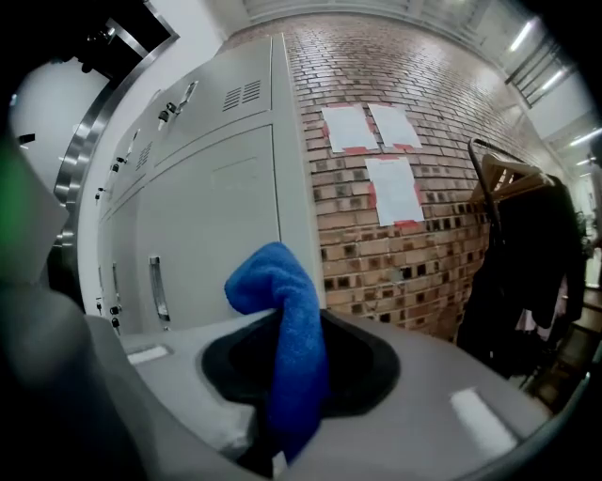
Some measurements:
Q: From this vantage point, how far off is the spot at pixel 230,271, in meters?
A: 0.149 m
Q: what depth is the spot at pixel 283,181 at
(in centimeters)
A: 14.2 cm
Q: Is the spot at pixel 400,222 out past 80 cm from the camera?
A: no
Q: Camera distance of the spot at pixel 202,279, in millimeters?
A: 156 mm
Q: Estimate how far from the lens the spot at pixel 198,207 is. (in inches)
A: 6.4 in
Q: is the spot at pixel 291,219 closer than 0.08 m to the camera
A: no
